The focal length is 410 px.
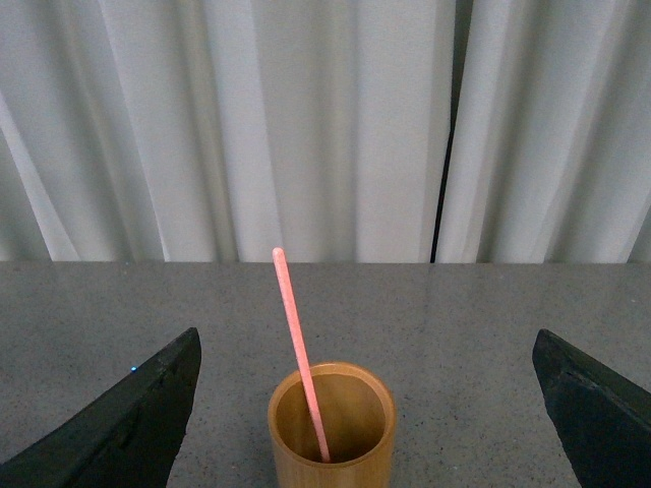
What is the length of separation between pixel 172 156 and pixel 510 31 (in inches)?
18.26

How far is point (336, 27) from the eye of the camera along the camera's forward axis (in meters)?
0.512

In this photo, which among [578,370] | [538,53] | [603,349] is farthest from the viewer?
[538,53]

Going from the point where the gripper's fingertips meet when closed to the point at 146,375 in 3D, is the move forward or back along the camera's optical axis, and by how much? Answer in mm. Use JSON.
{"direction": "back", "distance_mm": 21}

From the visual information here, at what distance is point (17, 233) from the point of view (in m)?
0.679

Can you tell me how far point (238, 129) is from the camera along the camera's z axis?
0.547 m

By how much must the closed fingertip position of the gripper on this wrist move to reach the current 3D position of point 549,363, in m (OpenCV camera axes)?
(0.044, 0.004, -0.007)

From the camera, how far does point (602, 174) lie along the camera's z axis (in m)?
0.602

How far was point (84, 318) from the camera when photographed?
1.778 ft

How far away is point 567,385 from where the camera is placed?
87 mm

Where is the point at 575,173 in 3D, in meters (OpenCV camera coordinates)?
(0.367, -0.112, 0.591)

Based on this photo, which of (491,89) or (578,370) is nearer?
(578,370)

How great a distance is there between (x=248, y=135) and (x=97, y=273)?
13.04 inches

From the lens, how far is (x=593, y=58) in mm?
484

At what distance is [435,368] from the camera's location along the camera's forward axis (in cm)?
45.6

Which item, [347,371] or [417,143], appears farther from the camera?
[417,143]

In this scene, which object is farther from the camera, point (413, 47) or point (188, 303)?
point (188, 303)

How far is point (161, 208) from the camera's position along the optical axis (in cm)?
61.4

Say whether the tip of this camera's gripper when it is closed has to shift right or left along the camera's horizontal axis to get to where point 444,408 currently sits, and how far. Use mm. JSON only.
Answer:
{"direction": "right", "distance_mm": 112}

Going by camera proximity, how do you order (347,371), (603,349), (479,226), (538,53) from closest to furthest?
(347,371) → (603,349) → (538,53) → (479,226)

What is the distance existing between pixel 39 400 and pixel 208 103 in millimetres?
420

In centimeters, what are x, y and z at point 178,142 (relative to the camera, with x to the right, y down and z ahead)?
(-20.6, -15.0, 56.5)

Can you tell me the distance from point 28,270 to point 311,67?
21.53 inches

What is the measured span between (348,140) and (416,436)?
1.300ft

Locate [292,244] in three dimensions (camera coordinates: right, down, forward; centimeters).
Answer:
(-5.3, -0.8, 64.2)

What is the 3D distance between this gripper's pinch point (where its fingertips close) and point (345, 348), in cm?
39.6

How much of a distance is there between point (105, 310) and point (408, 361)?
0.412 meters
